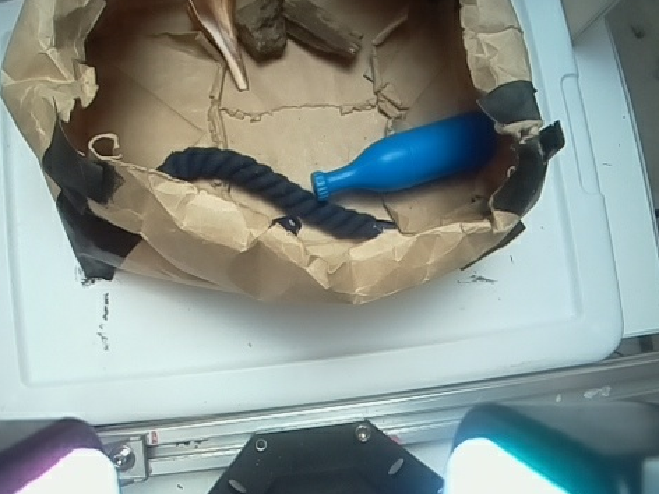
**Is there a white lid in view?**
Yep

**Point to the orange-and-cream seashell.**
[212, 6]

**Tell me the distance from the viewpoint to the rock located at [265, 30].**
301mm

